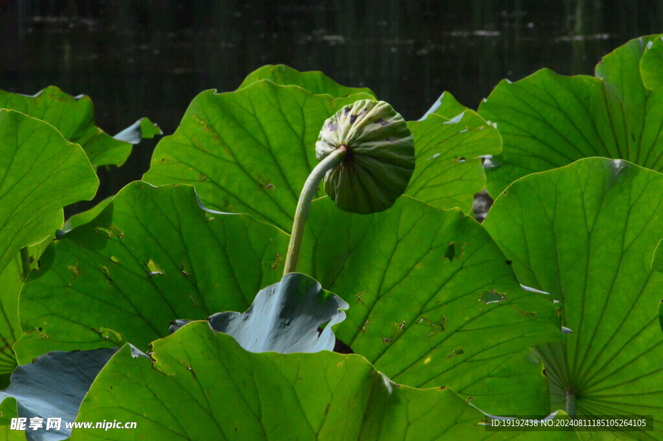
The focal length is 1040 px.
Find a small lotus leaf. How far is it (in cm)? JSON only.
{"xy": [284, 318], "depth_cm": 89.1}
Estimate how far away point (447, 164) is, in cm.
130.7
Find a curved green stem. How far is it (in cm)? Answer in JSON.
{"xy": [307, 204], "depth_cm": 94.0}
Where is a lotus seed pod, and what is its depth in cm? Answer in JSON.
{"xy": [367, 157], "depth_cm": 95.5}
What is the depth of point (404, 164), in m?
0.964
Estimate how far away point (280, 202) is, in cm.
127.0
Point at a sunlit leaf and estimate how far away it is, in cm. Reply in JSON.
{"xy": [146, 272], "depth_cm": 100.5}
